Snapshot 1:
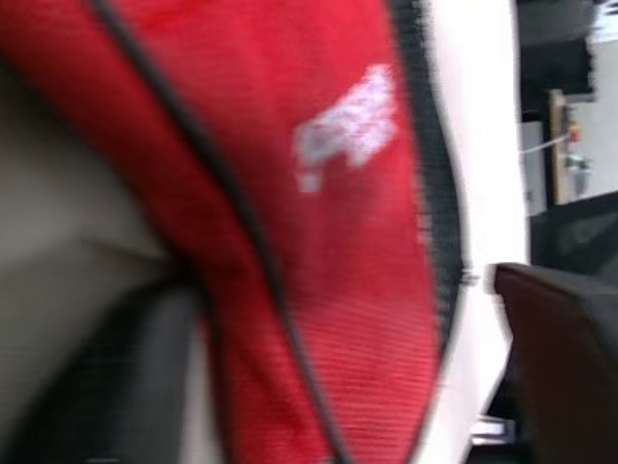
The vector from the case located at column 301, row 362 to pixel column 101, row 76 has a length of 5.6 cm.
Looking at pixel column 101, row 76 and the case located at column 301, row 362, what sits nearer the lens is pixel column 101, row 76.
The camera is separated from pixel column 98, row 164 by 8.3 cm.
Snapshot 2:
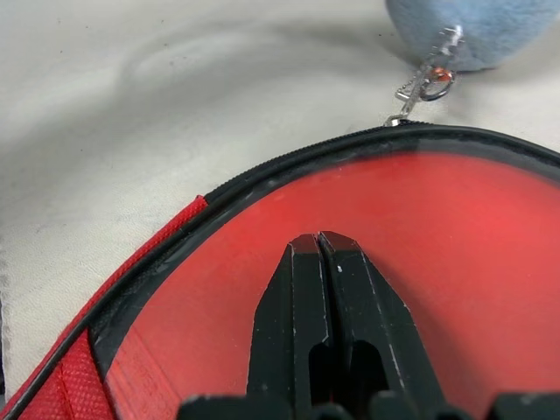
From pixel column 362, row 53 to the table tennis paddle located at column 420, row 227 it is 11.4 cm.
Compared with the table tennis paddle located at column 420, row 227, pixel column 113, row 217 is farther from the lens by 3.2 cm.
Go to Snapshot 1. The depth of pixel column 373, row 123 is 12.0 cm.
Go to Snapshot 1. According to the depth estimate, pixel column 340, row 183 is 11.1 cm from the camera.
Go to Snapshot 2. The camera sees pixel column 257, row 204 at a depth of 11.4 cm.
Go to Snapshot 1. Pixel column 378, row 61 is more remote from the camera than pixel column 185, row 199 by 3.7 cm.
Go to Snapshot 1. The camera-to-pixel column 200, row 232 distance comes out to 8.9 cm.
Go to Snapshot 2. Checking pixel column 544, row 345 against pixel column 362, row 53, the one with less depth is pixel column 544, row 345.
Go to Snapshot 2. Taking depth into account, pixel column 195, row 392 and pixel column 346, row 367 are 4.3 cm apart.
